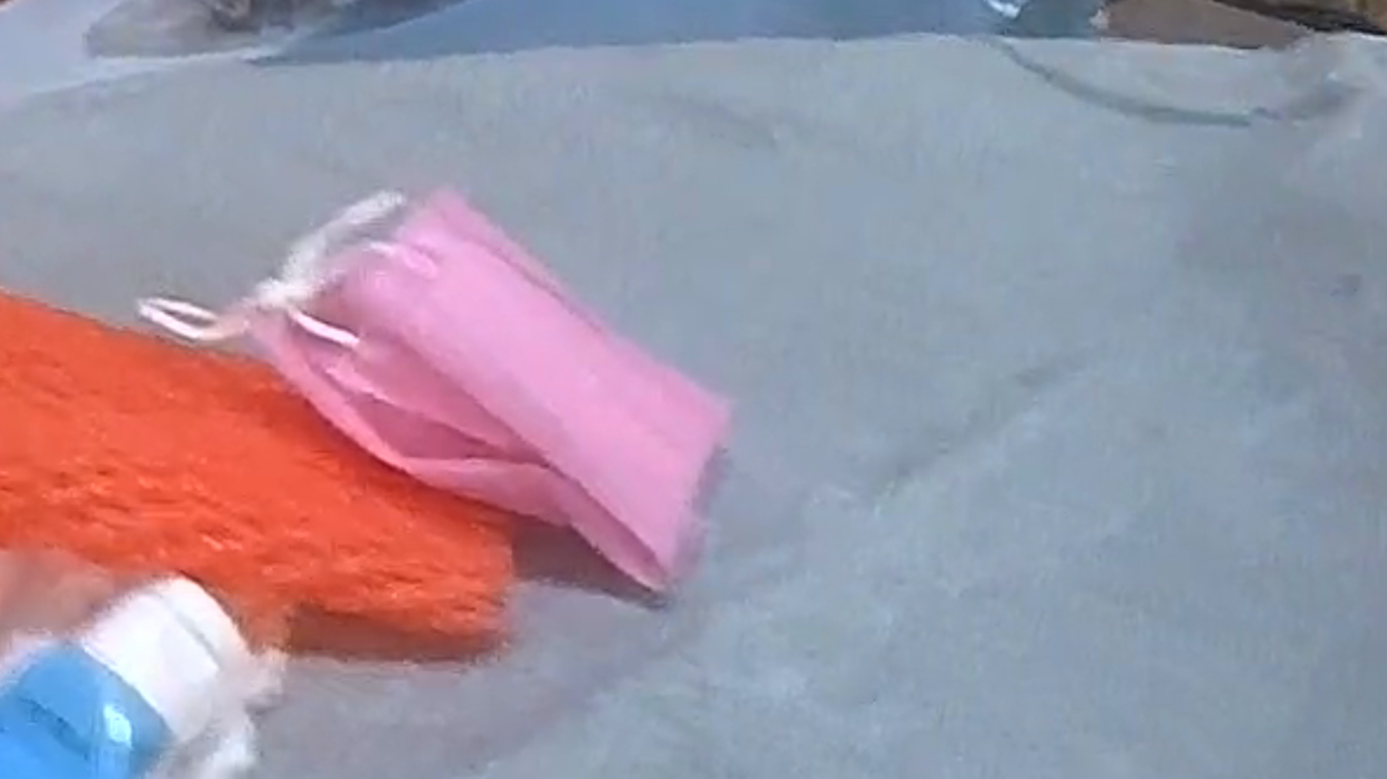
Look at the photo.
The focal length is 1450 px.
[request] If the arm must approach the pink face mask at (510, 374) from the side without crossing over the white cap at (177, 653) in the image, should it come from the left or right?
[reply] right
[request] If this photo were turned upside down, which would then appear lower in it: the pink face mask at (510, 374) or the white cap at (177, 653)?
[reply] the pink face mask
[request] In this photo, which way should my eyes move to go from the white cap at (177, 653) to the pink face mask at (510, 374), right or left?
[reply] right
